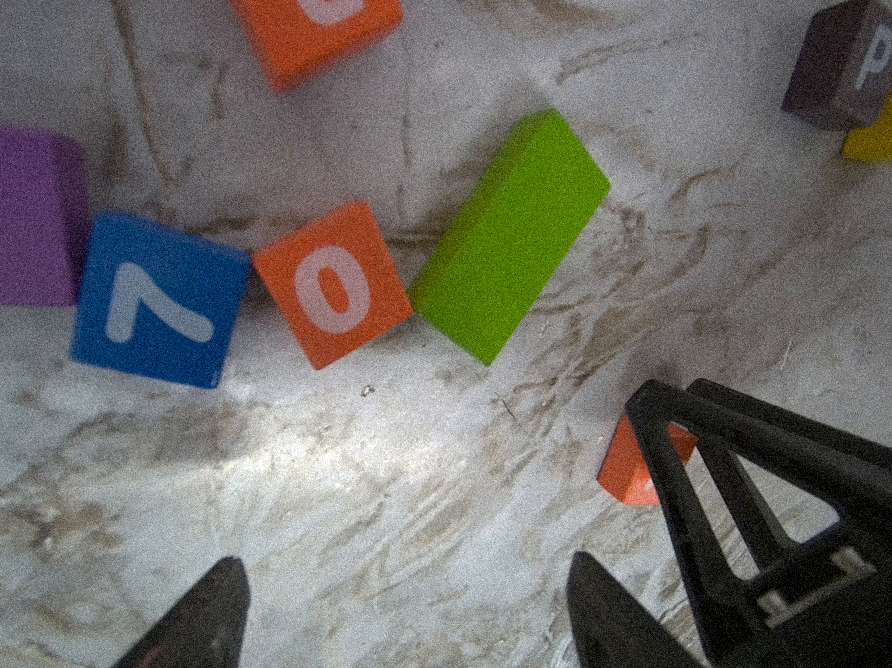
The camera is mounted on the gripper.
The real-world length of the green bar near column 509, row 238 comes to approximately 6 centimeters.
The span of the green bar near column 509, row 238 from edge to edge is 3 centimeters.
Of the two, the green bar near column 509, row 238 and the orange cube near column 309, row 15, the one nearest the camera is the orange cube.
